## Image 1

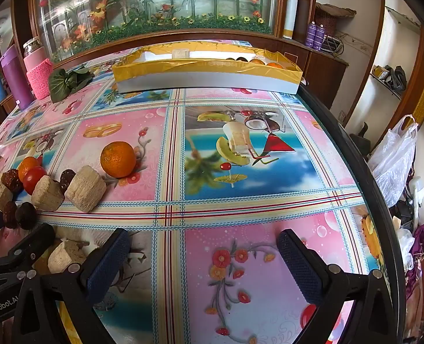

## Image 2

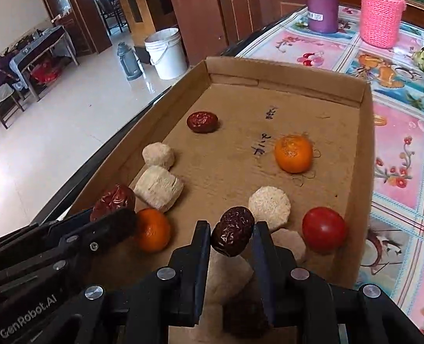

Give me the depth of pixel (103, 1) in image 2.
118.5 inches

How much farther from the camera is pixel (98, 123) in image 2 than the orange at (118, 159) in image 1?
63.1 inches

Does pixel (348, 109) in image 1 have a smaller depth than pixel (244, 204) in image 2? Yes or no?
no

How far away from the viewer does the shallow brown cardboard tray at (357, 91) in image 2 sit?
8.3 inches

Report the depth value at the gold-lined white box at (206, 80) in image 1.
9.1 inches

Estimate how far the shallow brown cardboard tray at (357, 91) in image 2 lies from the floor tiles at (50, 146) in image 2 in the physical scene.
87.0 inches

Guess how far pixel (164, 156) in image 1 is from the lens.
6.1 inches

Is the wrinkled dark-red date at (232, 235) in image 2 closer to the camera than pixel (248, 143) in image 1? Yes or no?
yes

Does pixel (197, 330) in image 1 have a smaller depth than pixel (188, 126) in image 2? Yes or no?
yes

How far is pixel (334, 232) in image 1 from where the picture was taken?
4.4 inches

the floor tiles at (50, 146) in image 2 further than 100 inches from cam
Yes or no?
no

